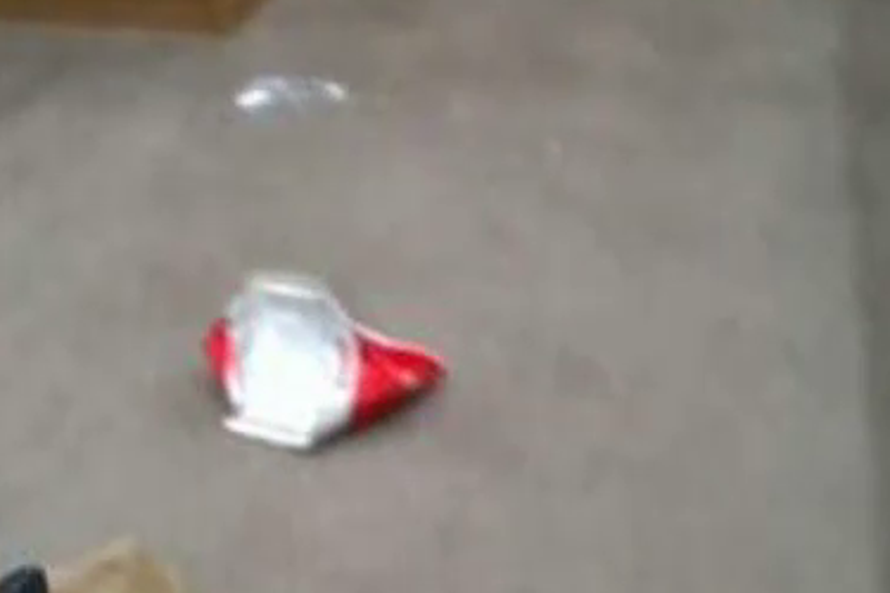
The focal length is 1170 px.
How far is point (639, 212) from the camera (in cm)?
97.5
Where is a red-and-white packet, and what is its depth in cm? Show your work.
Location: (316, 368)
Opposite edges: (216, 318), (377, 422)
Span in the image = sqrt((377 - 216)^2 + (422 - 318)^2) = 192 px
True span ≈ 12.5 cm
Depth = focal length * true span / span in the image = 1170 * 12.5 / 192 = 76.2 cm
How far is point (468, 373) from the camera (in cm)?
81.6
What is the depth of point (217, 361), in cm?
79.4
